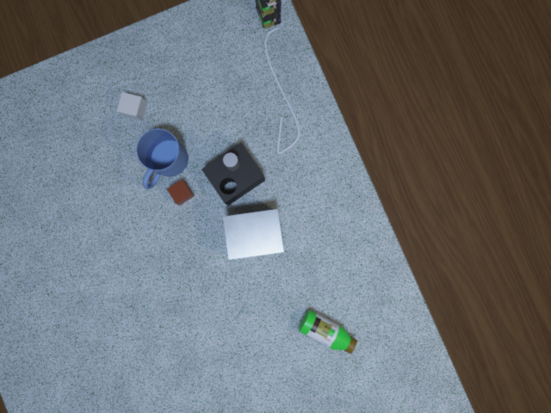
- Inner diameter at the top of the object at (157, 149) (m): 0.076
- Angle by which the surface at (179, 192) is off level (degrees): 0
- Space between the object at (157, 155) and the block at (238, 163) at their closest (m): 0.043
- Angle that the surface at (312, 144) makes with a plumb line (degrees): 90
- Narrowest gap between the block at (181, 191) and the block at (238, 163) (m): 0.044
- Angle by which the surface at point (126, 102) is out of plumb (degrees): 90
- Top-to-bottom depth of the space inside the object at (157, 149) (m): 0.092
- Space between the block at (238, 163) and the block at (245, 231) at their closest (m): 0.025
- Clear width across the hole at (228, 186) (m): 0.032
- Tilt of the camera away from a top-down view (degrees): 4
